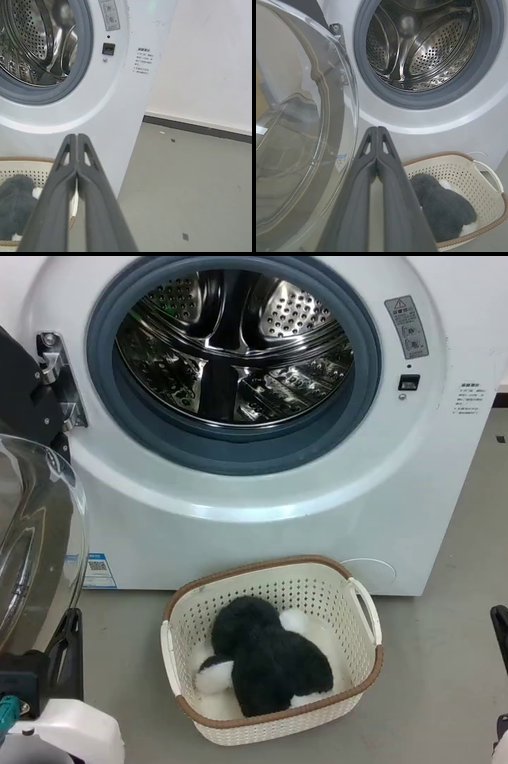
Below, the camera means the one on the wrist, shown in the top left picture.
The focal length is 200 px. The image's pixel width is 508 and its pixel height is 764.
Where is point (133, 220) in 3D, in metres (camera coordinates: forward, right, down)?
(0.637, 0.022, 0.293)

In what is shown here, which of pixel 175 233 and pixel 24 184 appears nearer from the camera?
pixel 24 184

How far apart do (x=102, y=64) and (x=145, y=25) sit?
11.0 cm

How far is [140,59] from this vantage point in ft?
1.264

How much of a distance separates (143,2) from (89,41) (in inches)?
4.56

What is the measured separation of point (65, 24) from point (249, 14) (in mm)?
640

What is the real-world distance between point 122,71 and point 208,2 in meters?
0.569

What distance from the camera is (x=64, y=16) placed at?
27.67 inches

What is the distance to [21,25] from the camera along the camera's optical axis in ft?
2.378

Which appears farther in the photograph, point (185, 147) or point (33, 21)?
point (185, 147)

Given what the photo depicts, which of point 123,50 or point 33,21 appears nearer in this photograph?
point 123,50

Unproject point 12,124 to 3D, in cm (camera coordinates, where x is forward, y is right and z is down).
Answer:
(51.1, -31.8, -0.5)

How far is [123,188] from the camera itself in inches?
28.67

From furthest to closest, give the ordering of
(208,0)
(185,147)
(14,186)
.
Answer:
(185,147) → (208,0) → (14,186)

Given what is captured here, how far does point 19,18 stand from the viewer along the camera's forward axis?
71.1 cm

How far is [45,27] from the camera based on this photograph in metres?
0.721

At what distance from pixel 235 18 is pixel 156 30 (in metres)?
0.594

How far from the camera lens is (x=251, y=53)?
0.870 meters

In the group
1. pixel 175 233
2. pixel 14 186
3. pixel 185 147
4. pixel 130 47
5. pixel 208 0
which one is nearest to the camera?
pixel 130 47

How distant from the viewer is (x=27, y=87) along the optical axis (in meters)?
0.516

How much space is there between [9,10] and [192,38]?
2.340 ft

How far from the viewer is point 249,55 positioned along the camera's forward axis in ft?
2.872

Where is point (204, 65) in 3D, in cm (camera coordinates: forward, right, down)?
(90.0, 30.3, -24.1)
